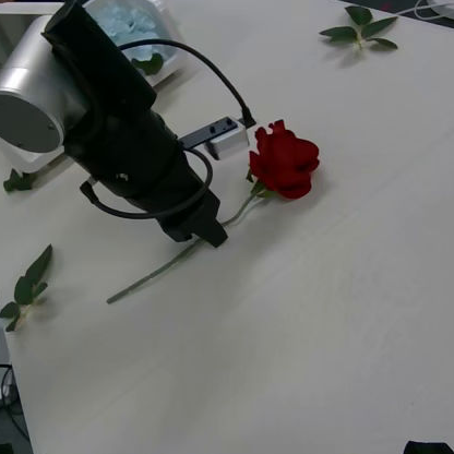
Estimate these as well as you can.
the rose at (286, 164) grip opening ... 8cm
the stem at (239, 213) depth from viewpoint ... 53cm
viewer distance to the rose at (286, 164) ... 48cm
